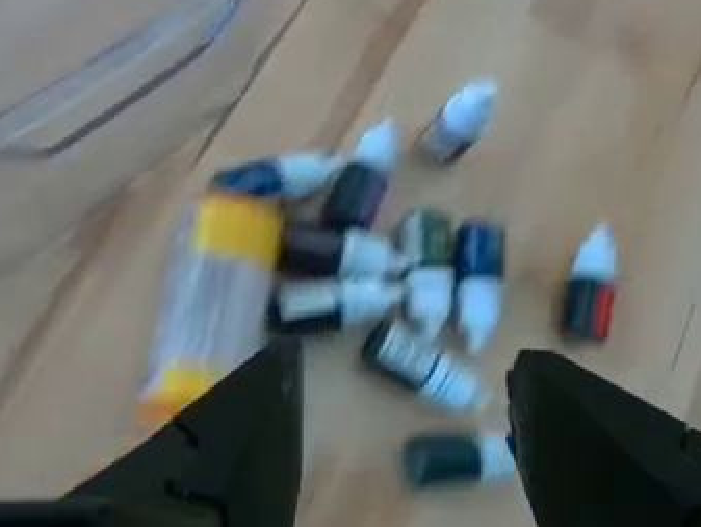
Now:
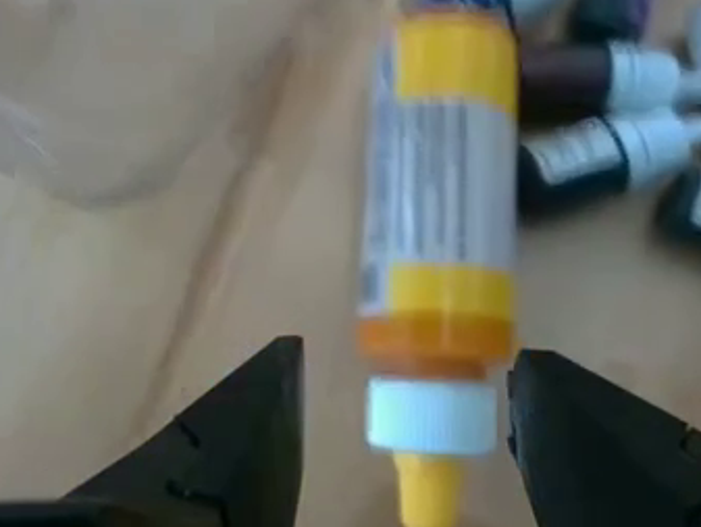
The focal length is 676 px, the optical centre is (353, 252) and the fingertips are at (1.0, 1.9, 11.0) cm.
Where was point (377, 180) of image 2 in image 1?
[168, 301]
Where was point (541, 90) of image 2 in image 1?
[295, 253]
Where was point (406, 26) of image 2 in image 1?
[207, 200]
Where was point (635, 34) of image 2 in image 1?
[364, 225]
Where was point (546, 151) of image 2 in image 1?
[288, 296]
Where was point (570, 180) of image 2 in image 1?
[300, 319]
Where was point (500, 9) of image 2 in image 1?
[276, 196]
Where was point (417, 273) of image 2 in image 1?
[182, 371]
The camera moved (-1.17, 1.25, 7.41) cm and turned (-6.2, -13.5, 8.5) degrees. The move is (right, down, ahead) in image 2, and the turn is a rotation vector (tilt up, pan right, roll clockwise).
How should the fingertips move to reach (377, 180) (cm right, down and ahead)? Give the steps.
In image 1: (168, 301)
Lens distortion: small
Without the rotation = (168, 301) rotated by (6.2, 13.5, -8.5) degrees = (335, 241)
Disparity in y = 241 - 180 = 61 px
Pixels from centre = 241 - 252 = -11 px
Depth = (focal length × move down - pixels from centre × move ahead) / disparity = (676 × 1.25 - (-11) × 7.41) / 61 = (845 - (-81.51)) / 61 = 926.51 / 61 = 15.2 cm
Right of the camera = (x - centre x) × depth / focal length = (377 - 353) × 15.2 / 676 = 0.5 cm
Down from the camera = (y - centre y) × depth / focal length = (180 - 252) × 15.2 / 676 = -1.6 cm
From the fingertips = (right, down, depth) - fingertips = (0.5, -1.6, 15.2) - (1.0, 1.9, 11.0) = (-0.5, -3.5, 4.2) cm
Would the fingertips close on that exact spot? no
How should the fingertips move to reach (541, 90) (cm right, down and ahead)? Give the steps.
In image 1: (295, 253)
Lens distortion: small
Without the rotation = (295, 253) rotated by (6.2, 13.5, -8.5) degrees = (450, 176)
Disparity in x = 450 - 541 = -91 px
Pixels from centre = 450 - 353 = 97 px
Depth = (focal length × move right - pixels from centre × move ahead) / disparity = (676 × (-1.17) - 97 × 7.41) / (-91) = (-790.92 - 718.77) / (-91) = -1509.69 / (-91) = 16.6 cm
Right of the camera = (x - centre x) × depth / focal length = (541 - 353) × 16.6 / 676 = 4.6 cm
Down from the camera = (y - centre y) × depth / focal length = (90 - 252) × 16.6 / 676 = -4.0 cm
From the fingertips = (right, down, depth) - fingertips = (4.6, -4.0, 16.6) - (1.0, 1.9, 11.0) = (3.6, -5.9, 5.6) cm
Would the fingertips close on that exact spot? no
